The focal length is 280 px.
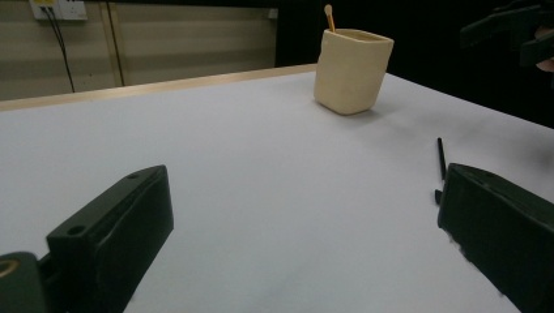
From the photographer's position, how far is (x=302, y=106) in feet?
1.466

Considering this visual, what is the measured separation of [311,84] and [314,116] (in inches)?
5.77

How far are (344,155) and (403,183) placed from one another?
7.1 cm

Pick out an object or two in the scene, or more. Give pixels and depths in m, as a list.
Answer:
- short dark stick (442, 154): 0.355 m

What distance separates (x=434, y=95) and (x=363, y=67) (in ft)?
0.864

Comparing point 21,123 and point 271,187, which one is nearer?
point 271,187

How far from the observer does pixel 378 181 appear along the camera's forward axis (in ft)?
0.982

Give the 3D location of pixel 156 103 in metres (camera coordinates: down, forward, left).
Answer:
(-0.074, 0.396, 0.169)

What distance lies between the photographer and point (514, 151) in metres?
0.395

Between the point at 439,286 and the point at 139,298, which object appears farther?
the point at 439,286

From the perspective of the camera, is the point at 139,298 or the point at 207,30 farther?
the point at 207,30

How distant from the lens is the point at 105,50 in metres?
1.274

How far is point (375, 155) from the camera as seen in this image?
0.344m

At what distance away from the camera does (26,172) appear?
25.0 cm

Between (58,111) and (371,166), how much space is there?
0.386m

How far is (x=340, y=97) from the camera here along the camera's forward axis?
1.357 ft

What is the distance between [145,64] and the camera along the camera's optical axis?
141.3 centimetres

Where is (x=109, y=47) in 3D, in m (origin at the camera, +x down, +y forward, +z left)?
(-0.497, 1.280, 0.762)
